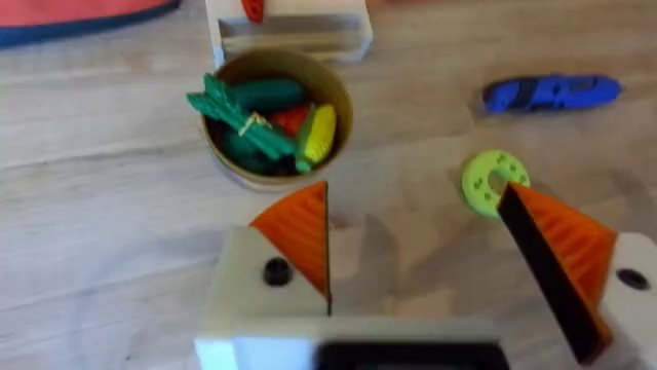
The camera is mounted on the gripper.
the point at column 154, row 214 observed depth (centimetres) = 40.0
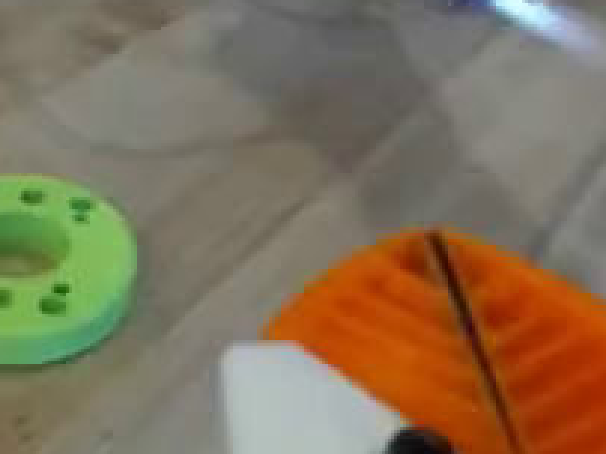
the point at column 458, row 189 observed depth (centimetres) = 49.3
